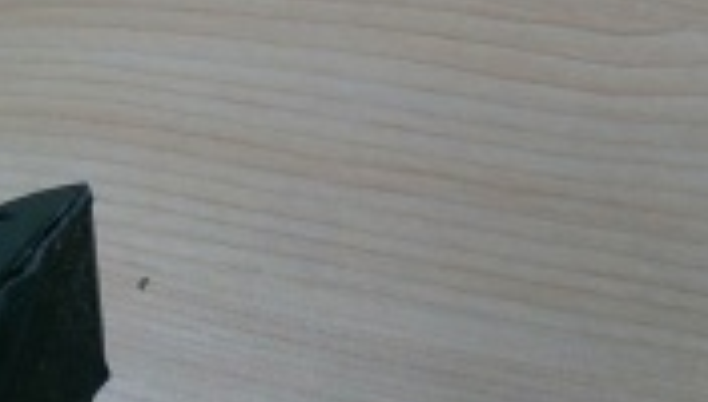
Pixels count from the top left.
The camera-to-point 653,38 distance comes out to 19.2 centimeters.
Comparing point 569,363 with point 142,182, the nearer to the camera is point 569,363.
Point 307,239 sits 17.0 centimeters from the camera.
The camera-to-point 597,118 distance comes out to 18.0 centimeters.
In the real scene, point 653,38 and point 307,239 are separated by 9.0 centimeters, point to point.
